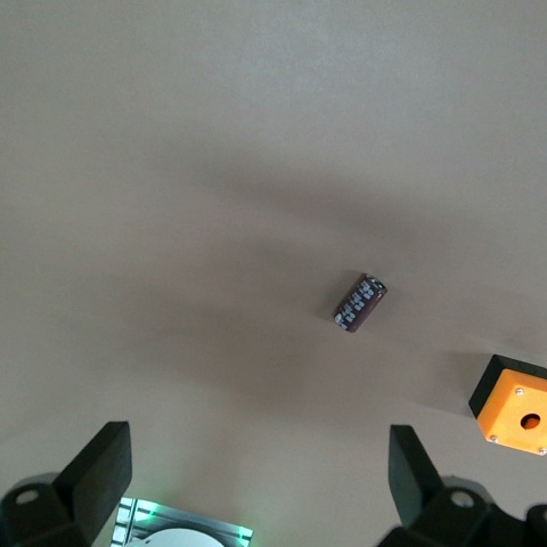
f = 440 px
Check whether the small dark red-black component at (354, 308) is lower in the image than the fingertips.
no
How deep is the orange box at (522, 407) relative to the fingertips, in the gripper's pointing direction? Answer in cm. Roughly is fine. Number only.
29
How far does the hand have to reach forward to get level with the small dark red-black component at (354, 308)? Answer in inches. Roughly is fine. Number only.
12
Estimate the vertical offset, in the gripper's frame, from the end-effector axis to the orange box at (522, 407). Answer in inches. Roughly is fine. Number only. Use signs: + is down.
5
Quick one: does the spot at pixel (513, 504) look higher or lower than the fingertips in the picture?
lower
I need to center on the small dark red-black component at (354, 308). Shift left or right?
right
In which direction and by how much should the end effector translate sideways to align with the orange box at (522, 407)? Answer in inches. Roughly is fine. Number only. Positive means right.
10
